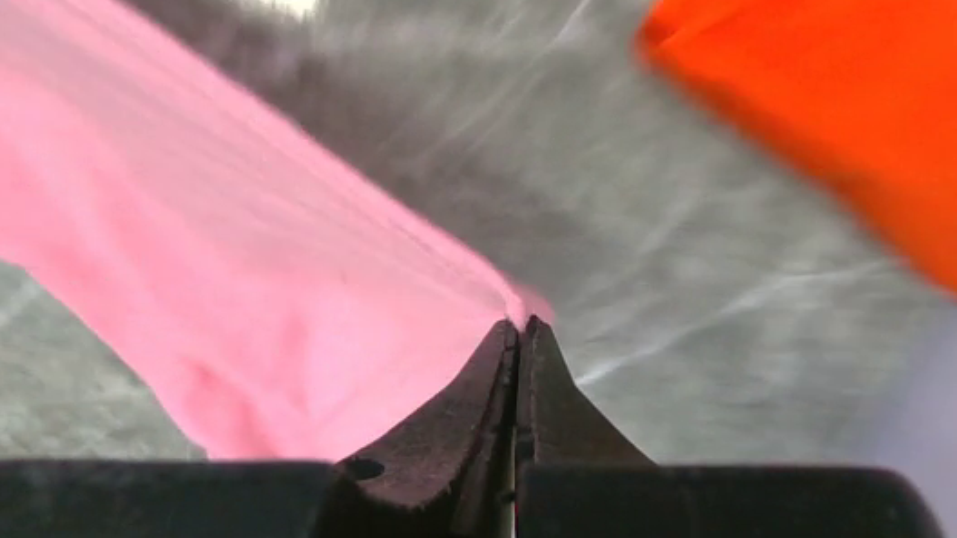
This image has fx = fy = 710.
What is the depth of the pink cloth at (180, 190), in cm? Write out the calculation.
Actual size ≈ 13.8 cm
Opposite edges: (87, 322), (249, 94)
Size in pixels = √((249 - 87)² + (322 - 94)²) = 280 px
Distance = focal length × actual size / size in pixels = 710 × 13.8 / 280 = 35.0 cm
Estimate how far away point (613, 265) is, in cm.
38.1
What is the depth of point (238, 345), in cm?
34.3
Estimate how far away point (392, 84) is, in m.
0.348
